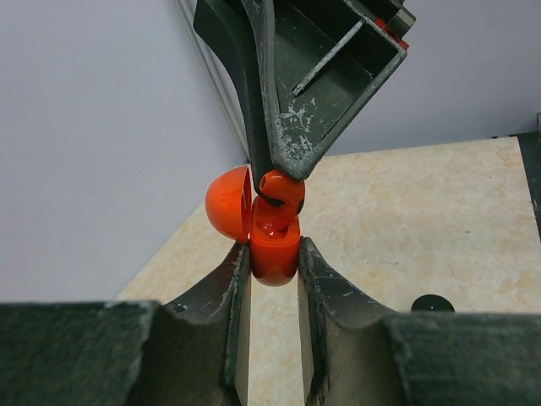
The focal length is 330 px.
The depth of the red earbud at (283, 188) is 12 cm.
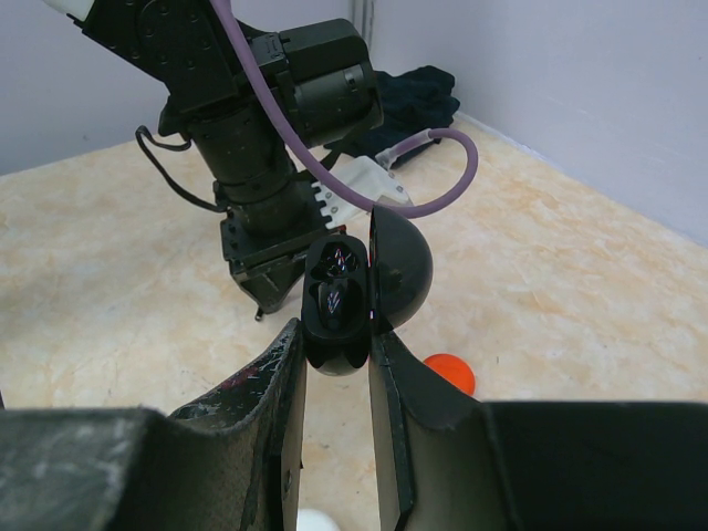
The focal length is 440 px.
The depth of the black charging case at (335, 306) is 12 cm.
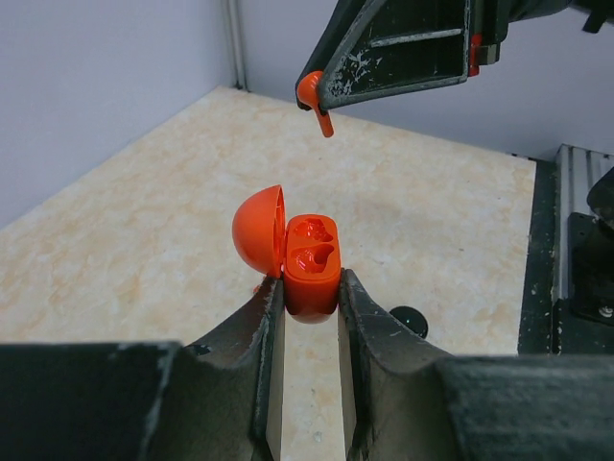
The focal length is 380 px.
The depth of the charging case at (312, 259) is 14 cm.
